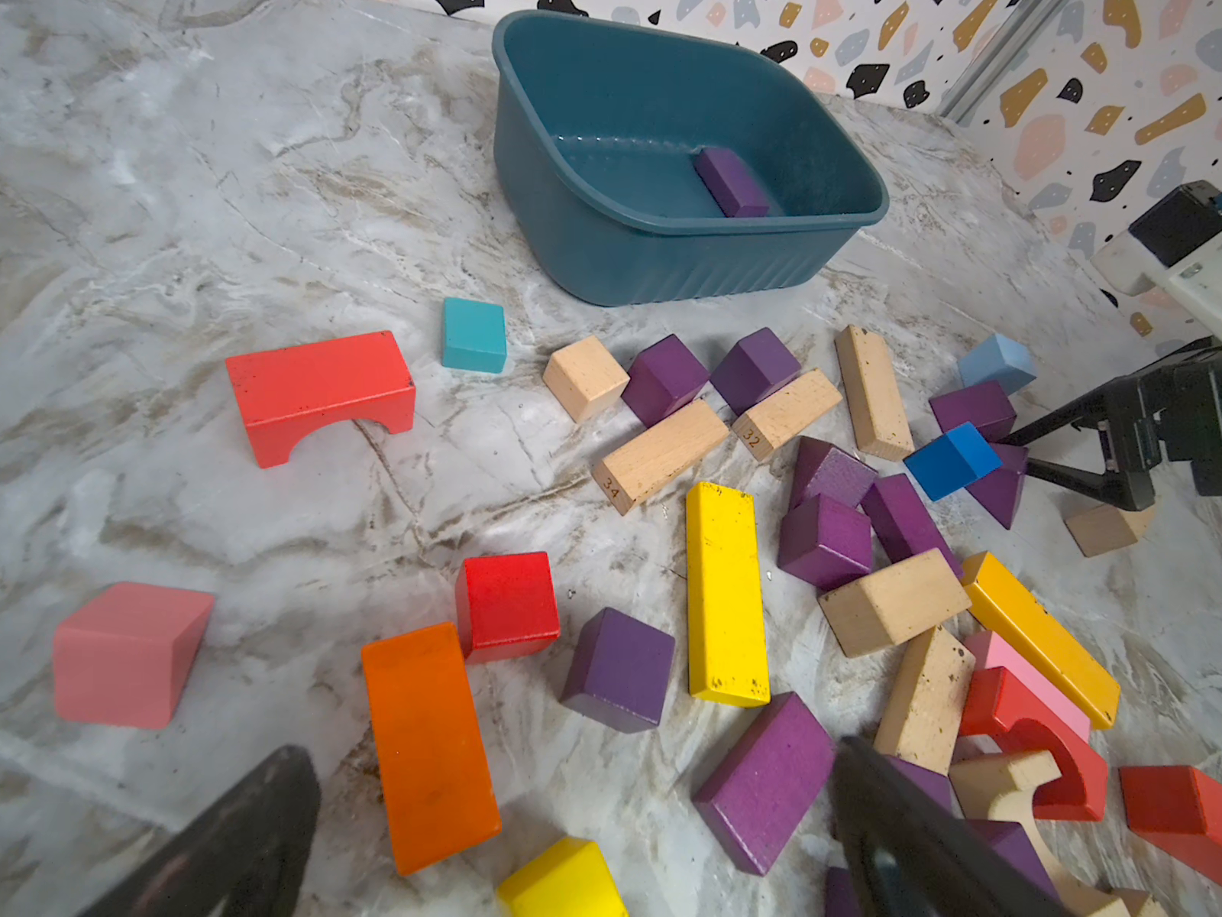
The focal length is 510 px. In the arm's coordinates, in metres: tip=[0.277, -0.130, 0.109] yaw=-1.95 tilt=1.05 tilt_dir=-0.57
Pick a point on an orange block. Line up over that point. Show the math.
Orange block: pixel (442, 810)
Where the gripper would land: (488, 782)
Gap right in the image ≈ -0.016 m
Gap up in the image ≈ -0.008 m
Image right, in the arm's axes = (cos(yaw), sin(yaw)) = (cos(-1.95), sin(-1.95)) = (-0.370, -0.929)
Image up, in the arm's axes = (-sin(yaw), cos(yaw)) = (0.929, -0.370)
Move = gap right * image right + gap up * image up = -0.016 * (-0.370, -0.929) + (-0.008) * (0.929, -0.370) = (-0.002, 0.018) m
Goal = tip + move = (0.277, -0.130) + (-0.002, 0.018) = (0.275, -0.112) m
Distance to move = sqrt((-0.002)^2 + 0.018^2) = 0.018 m
Lined up already (within 0.02 m)? 0.018 < 0.02, so yes
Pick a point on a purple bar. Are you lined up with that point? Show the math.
Purple bar: pixel (758, 794)
Where the gripper would land: (488, 782)
Gap right in the image ≈ 0.096 m
Gap up in the image ≈ -0.004 m
Image right, in the arm's axes = (cos(yaw), sin(yaw)) = (cos(-1.95), sin(-1.95)) = (-0.370, -0.929)
Image up, in the arm's axes = (-sin(yaw), cos(yaw)) = (0.929, -0.370)
Move = gap right * image right + gap up * image up = 0.096 * (-0.370, -0.929) + (-0.004) * (0.929, -0.370) = (-0.039, -0.088) m
Goal = tip + move = (0.277, -0.130) + (-0.039, -0.088) = (0.238, -0.218) m
Distance to move = sqrt((-0.039)^2 + (-0.088)^2) = 0.096 m
Lined up (within 0.02 m)? 0.096 >= 0.02, so no
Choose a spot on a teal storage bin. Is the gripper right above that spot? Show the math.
Teal storage bin: pixel (615, 100)
Where the gripper would land: (488, 782)
Gap right in the image ≈ 0.048 m
Gap up in the image ≈ 0.371 m
Image right, in the arm's axes = (cos(yaw), sin(yaw)) = (cos(-1.95), sin(-1.95)) = (-0.370, -0.929)
Image up, in the arm's axes = (-sin(yaw), cos(yaw)) = (0.929, -0.370)
Move = gap right * image right + gap up * image up = 0.048 * (-0.370, -0.929) + 0.371 * (0.929, -0.370) = (0.327, -0.182) m
Goal = tip + move = (0.277, -0.130) + (0.327, -0.182) = (0.604, -0.312) m
Distance to move = sqrt(0.327^2 + (-0.182)^2) = 0.374 m
Lined up (within 0.02 m)? 0.374 >= 0.02, so no
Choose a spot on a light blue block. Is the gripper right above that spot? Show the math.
Light blue block: pixel (473, 319)
Where the gripper would land: (488, 782)
Gap right in the image ≈ -0.025 m
Gap up in the image ≈ 0.172 m
Image right, in the arm's axes = (cos(yaw), sin(yaw)) = (cos(-1.95), sin(-1.95)) = (-0.370, -0.929)
Image up, in the arm's axes = (-sin(yaw), cos(yaw)) = (0.929, -0.370)
Move = gap right * image right + gap up * image up = -0.025 * (-0.370, -0.929) + 0.172 * (0.929, -0.370) = (0.169, -0.040) m
Goal = tip + move = (0.277, -0.130) + (0.169, -0.040) = (0.446, -0.170) m
Distance to move = sqrt(0.169^2 + (-0.040)^2) = 0.174 m
Lined up (within 0.02 m)? 0.174 >= 0.02, so no
